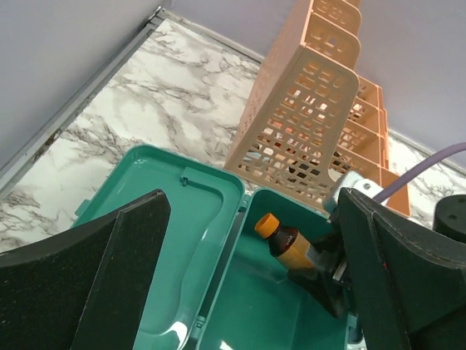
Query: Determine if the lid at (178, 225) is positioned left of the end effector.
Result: Yes.
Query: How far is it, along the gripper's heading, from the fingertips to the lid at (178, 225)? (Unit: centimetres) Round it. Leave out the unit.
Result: 10
